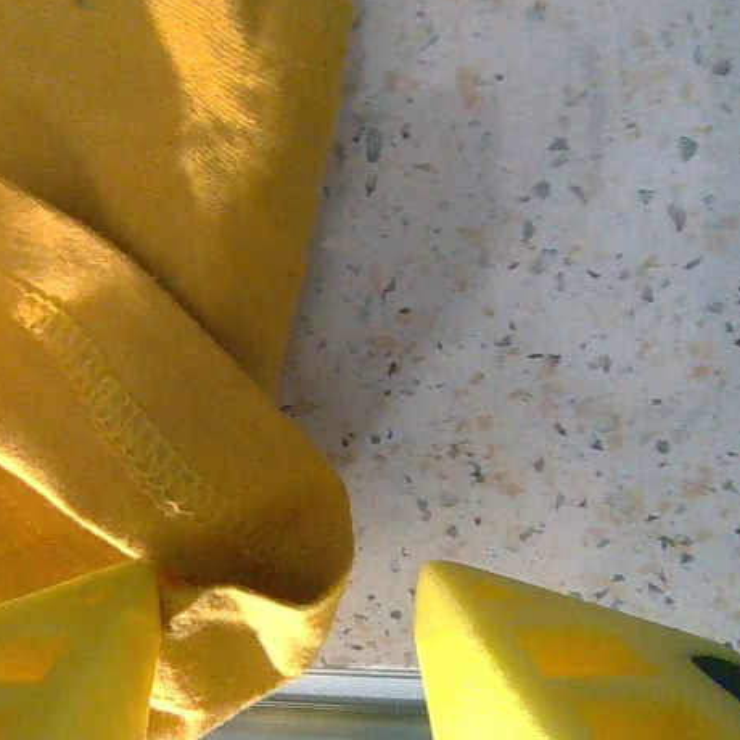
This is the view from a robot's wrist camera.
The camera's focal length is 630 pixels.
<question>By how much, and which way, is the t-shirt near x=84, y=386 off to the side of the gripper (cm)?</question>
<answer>left: 3.0 cm</answer>
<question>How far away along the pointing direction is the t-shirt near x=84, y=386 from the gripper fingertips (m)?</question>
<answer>0.014 m</answer>
